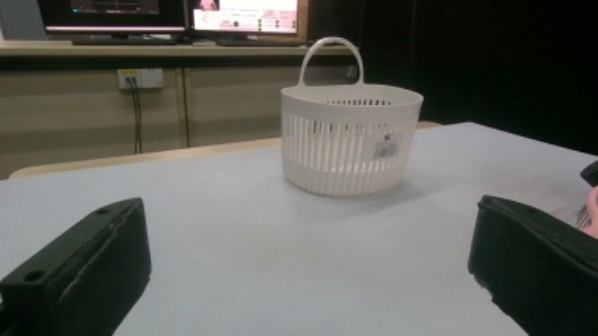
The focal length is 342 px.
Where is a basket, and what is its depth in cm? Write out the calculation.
Pixel: (350, 137)
Edges: (281, 103), (412, 137)
Apparent span = sqrt((412 - 281)^2 + (137 - 103)^2) = 135 px
True span: about 14.3 cm
Distance = focal length * true span / apparent span = 342 * 14.3 / 135 = 36.2 cm
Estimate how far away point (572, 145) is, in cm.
83.9
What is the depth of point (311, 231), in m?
0.305
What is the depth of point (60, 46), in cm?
126.2
